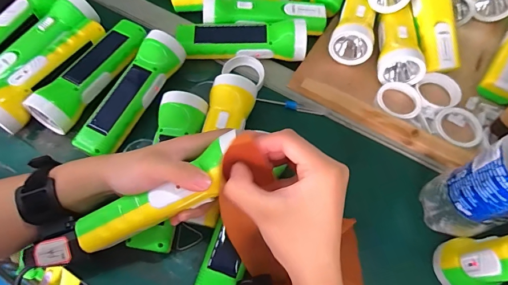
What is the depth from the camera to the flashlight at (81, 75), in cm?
41.1
